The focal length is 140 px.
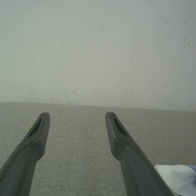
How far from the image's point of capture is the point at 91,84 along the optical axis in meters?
0.561

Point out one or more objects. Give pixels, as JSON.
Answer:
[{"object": "collar", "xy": [176, 177]}]

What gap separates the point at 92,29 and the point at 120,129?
1.496 feet

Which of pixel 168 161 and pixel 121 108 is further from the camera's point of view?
pixel 121 108

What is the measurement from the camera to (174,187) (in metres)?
0.208

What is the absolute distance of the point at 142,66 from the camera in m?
0.536

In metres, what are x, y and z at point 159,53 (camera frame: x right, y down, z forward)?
(0.211, -0.156, 0.517)

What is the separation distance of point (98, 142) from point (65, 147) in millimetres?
64

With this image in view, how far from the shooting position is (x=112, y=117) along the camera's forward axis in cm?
9.4

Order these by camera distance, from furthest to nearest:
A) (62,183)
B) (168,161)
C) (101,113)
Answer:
(101,113) > (168,161) > (62,183)

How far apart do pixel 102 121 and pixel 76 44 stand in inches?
11.50

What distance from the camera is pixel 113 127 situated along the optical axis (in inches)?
3.31

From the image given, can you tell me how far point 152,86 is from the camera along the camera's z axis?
1.894 ft

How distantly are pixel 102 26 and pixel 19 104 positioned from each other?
0.361 metres

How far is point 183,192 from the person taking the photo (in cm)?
20.9

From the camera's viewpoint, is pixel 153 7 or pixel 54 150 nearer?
pixel 54 150

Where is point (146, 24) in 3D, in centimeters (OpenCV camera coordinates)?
(15.6, -23.8, 47.0)

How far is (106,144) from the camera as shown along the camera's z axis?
281mm
